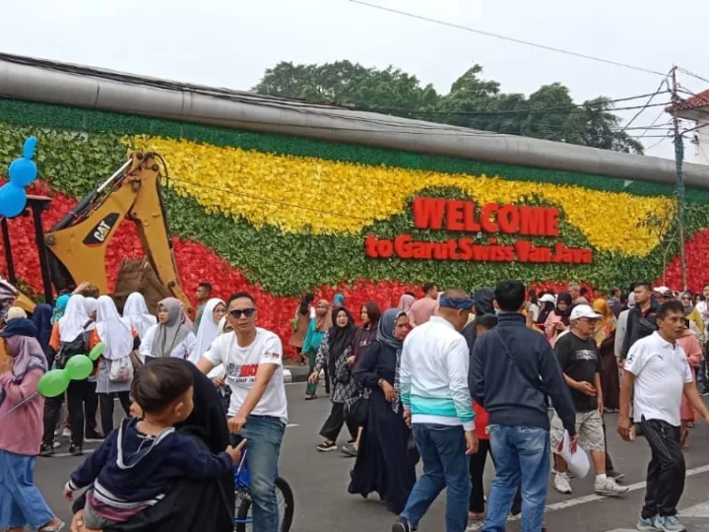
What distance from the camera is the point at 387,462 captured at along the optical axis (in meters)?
8.25

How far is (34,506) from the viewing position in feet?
23.3

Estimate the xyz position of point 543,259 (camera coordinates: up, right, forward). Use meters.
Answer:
(0.14, 4.27, 23.08)

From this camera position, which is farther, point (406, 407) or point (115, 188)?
point (115, 188)

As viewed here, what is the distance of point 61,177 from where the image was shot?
1594 cm

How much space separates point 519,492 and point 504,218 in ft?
47.1

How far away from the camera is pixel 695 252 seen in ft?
87.1

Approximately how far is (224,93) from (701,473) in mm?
11224

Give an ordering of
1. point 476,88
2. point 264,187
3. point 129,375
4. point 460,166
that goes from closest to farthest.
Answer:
point 129,375 → point 264,187 → point 460,166 → point 476,88

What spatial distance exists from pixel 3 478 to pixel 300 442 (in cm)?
470

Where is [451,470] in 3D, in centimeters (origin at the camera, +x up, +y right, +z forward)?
(-135, 64, 675)

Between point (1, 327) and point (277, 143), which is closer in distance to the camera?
point (1, 327)

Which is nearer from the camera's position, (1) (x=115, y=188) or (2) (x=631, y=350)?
(2) (x=631, y=350)

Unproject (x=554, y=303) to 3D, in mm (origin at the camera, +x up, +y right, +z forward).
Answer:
(-593, 3138, 15970)

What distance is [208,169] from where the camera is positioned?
17.6m

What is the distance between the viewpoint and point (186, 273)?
680 inches

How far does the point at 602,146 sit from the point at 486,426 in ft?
154

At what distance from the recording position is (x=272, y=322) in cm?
1852

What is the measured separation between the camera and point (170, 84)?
57.1ft

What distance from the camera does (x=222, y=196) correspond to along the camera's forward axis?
1780cm

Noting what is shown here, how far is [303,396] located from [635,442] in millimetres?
5479

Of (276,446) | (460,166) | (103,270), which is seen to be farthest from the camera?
(460,166)

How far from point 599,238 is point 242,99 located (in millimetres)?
10254
